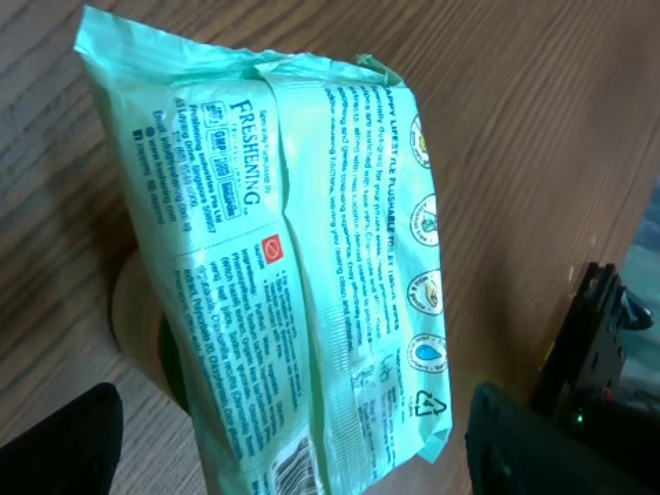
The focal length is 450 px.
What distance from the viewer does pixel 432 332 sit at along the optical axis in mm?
118

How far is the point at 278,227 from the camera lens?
0.086 metres

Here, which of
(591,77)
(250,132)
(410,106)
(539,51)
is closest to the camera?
(250,132)

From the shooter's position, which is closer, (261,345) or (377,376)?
(261,345)

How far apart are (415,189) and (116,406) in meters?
0.080

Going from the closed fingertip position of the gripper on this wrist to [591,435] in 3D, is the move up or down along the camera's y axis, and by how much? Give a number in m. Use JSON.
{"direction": "down", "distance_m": 0.100}

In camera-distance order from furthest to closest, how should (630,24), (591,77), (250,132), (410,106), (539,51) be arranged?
1. (630,24)
2. (591,77)
3. (539,51)
4. (410,106)
5. (250,132)

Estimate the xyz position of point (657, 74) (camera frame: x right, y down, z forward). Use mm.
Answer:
(361, -191, 527)

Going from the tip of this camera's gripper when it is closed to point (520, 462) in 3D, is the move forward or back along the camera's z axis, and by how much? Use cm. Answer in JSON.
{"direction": "back", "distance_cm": 2.3}

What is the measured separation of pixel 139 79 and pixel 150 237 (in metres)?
0.027

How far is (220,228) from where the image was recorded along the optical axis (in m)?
0.079

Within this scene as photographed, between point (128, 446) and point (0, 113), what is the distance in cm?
13.5

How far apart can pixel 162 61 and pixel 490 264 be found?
0.300 m

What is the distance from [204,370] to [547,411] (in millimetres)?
357

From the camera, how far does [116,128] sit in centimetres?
7.2

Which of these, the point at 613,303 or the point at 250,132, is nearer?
the point at 250,132

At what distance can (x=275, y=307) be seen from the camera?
0.292 feet

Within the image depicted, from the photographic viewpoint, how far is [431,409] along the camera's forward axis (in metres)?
0.120

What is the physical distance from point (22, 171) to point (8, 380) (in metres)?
0.074

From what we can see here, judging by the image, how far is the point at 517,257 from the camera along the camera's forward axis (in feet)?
1.176

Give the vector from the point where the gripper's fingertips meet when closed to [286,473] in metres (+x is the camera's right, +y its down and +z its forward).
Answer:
(0.001, 0.015, 0.001)

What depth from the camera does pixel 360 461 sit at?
109 mm

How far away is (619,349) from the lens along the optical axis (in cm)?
42.8

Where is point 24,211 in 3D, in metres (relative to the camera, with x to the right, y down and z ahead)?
(-0.108, -0.013, 0.147)

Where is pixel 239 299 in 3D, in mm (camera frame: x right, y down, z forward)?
(-17, 10, 83)

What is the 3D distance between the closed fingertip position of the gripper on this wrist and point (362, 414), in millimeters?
23

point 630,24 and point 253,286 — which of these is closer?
point 253,286
